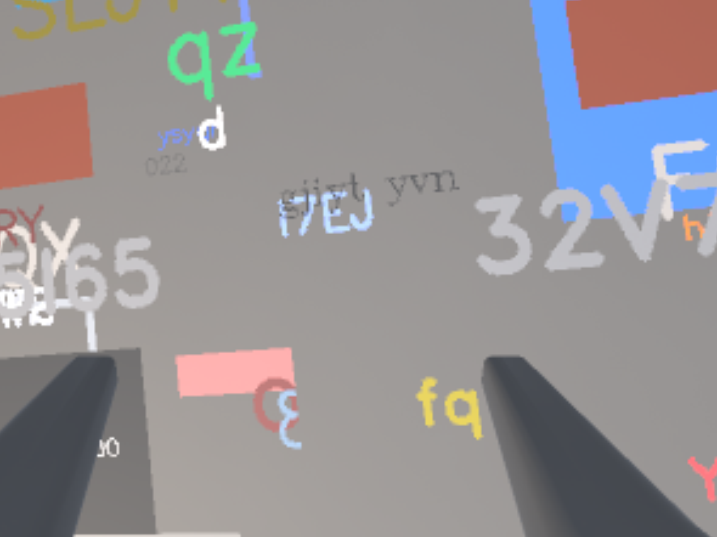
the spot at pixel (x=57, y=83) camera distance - 0.247 m
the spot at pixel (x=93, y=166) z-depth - 0.248 m
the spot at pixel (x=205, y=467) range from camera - 0.250 m
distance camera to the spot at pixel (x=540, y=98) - 0.222 m
